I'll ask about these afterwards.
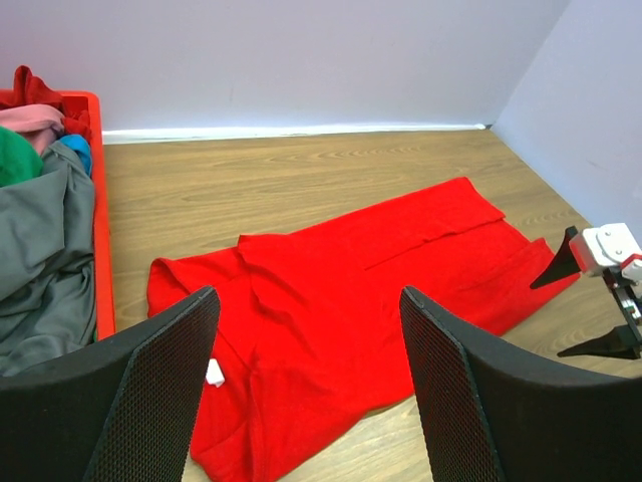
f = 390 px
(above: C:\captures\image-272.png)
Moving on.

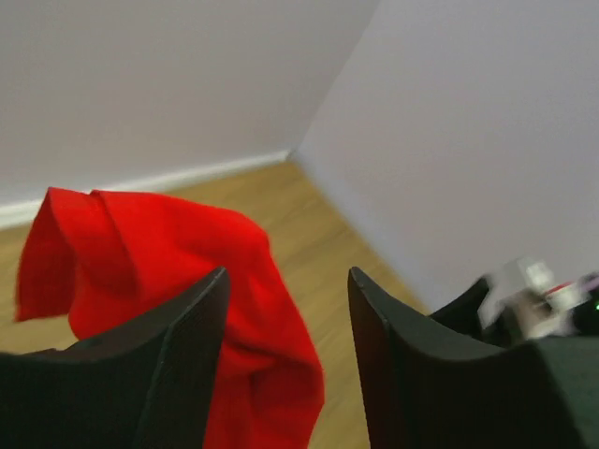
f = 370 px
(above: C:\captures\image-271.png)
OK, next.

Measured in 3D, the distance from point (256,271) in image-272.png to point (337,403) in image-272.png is 186mm.
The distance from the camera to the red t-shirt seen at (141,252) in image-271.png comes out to 136mm.
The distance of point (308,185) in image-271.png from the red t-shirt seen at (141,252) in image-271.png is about 756mm.
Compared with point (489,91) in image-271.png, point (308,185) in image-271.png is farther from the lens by 259mm.
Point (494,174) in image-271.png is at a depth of 655mm.
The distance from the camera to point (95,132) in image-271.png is 517mm.
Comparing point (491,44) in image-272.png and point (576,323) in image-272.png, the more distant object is point (491,44) in image-272.png.
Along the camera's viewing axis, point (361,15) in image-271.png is 694mm out.
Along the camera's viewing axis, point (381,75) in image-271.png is 736mm out.
